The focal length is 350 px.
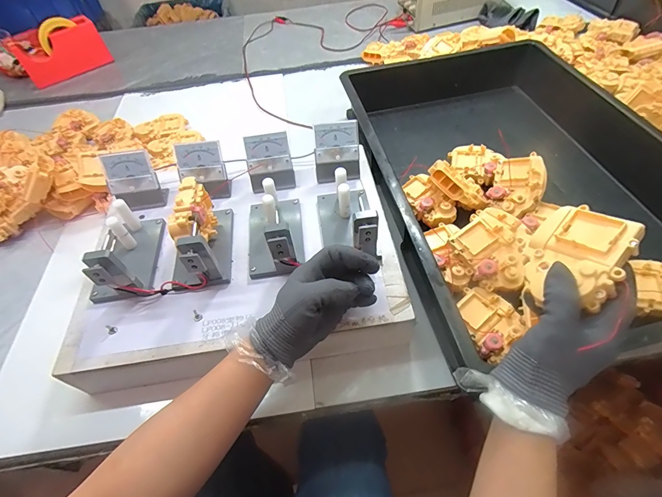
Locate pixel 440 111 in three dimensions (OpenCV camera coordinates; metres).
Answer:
(0.232, -0.293, 0.744)

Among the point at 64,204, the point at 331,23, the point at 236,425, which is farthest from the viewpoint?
the point at 331,23

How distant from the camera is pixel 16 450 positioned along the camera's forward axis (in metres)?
0.390

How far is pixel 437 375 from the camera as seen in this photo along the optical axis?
1.378 feet

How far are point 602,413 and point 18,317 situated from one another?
129.1cm

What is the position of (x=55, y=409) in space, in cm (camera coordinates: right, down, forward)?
(-32.7, 19.0, 41.7)

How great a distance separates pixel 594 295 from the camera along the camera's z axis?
281 mm

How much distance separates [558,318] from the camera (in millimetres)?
266

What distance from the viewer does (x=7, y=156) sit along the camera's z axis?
0.662 meters

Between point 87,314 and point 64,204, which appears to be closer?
point 87,314

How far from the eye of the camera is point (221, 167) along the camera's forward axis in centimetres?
49.4

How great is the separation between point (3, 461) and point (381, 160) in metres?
0.584

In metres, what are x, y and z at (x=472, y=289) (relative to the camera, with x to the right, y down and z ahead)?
(0.180, 0.052, 0.445)

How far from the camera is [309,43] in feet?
3.312

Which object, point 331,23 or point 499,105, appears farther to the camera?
point 331,23

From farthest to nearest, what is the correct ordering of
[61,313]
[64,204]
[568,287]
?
[64,204] > [61,313] > [568,287]

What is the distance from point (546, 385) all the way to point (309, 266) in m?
0.223

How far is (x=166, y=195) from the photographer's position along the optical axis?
529 millimetres

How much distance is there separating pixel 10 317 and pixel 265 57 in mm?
842

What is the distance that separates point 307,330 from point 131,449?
17.4cm

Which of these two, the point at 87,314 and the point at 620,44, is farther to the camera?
the point at 620,44

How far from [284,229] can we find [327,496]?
0.348 m

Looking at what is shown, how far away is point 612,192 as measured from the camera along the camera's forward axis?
572 mm
